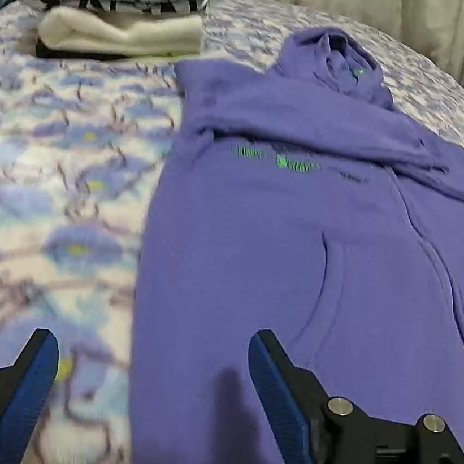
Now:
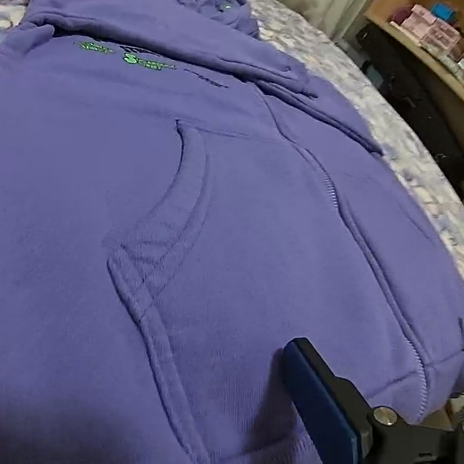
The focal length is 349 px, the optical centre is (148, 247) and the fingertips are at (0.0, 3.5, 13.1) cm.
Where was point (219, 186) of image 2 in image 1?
[354, 304]
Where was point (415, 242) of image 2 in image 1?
out of view
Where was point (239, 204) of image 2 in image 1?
[369, 321]
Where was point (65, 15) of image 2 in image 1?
[221, 119]
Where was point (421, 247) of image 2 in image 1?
out of view
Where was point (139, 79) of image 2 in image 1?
[291, 186]
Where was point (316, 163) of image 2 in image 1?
[439, 260]
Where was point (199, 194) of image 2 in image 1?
[339, 314]
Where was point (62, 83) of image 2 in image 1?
[230, 201]
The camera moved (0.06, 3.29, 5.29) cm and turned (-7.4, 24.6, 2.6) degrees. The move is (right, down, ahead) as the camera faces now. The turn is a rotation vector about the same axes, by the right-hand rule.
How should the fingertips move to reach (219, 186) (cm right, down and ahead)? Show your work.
Match in image 1: (354, 304)
Lens distortion: too large to triangulate
Depth by eye ≈ 16.6 cm
Right of the camera = (x - centre x) · depth / focal length = (219 - 148) · 16.6 / 349 = 3.4 cm
Down from the camera = (y - centre y) · depth / focal length = (186 - 247) · 16.6 / 349 = -2.9 cm
From the fingertips = (right, down, depth) - fingertips = (3.4, -2.9, 16.6) - (0.0, 3.5, 13.1) = (3.4, -6.4, 3.5) cm
Is that point where the fingertips would close? no
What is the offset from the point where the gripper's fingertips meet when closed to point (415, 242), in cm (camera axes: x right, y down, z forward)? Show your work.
Match in image 1: out of view, so can't triangulate
Depth by eye ≈ 23.5 cm
Right of the camera ≈ 23.0 cm
Down from the camera ≈ -0.4 cm
From the fingertips = (right, down, depth) - fingertips = (23.0, -0.4, 23.5) - (0.0, 3.5, 13.1) = (23.0, -3.9, 10.4) cm
Is that point where the fingertips would close? no
